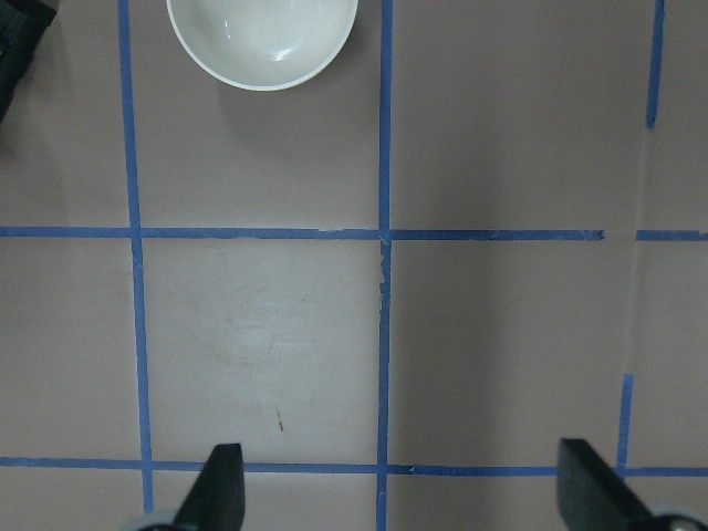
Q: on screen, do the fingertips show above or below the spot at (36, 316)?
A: Below
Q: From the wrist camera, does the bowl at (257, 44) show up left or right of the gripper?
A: Left
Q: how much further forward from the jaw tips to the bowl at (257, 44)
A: 33.7 cm
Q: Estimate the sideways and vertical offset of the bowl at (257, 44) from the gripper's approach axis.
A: 10.7 cm left; 22.5 cm up
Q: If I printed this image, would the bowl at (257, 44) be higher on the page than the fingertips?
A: Yes
